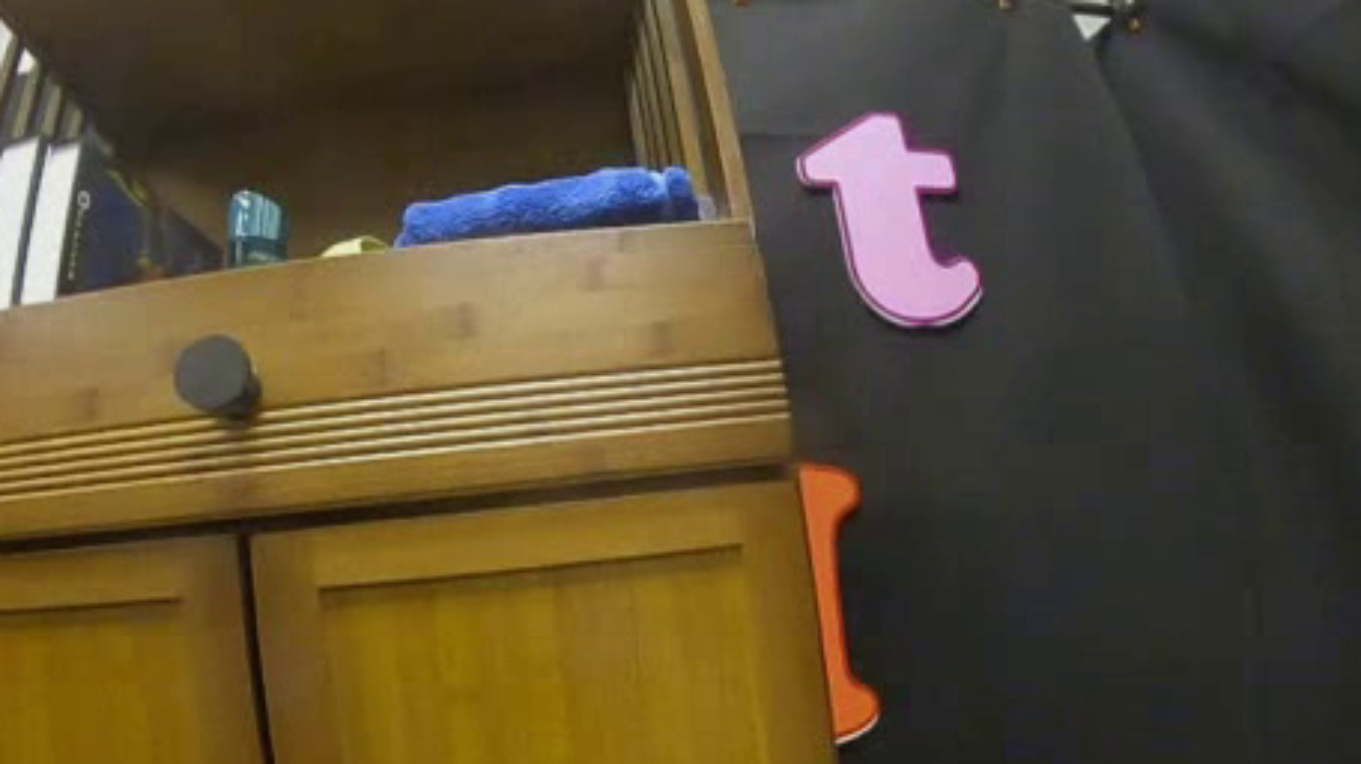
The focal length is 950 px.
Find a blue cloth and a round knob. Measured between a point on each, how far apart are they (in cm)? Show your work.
Blue cloth: pixel (616, 195), depth ~ 51.1 cm
Round knob: pixel (219, 383), depth ~ 42.2 cm
Offset in the image plane ~ 22.8 cm
Depth offset = 51.1 - 42.2 = 8.9 cm
Distance = sqrt(offset in the image plane**2 + depth offset**2) = sqrt(22.8**2 + 8.9**2) = 24.5 cm
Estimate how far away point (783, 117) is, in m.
0.971
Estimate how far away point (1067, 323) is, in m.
0.945
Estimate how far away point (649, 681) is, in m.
0.447
